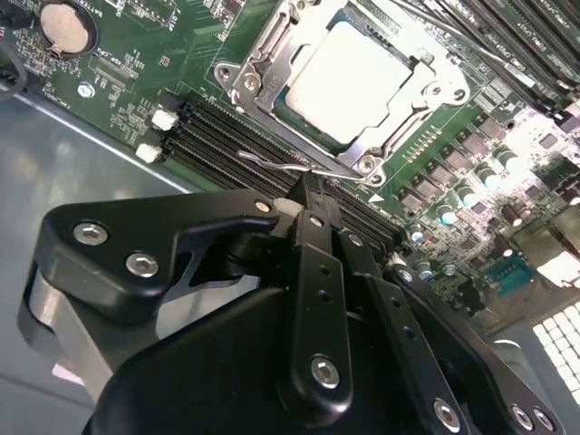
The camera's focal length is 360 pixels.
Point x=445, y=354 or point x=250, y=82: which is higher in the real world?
point x=445, y=354
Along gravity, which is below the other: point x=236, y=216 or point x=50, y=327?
point x=236, y=216
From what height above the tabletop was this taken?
7 inches
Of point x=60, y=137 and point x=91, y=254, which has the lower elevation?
point x=60, y=137
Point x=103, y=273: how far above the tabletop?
5 inches
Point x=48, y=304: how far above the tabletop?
5 inches
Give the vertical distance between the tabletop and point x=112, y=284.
5 inches
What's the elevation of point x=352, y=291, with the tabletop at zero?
4 inches
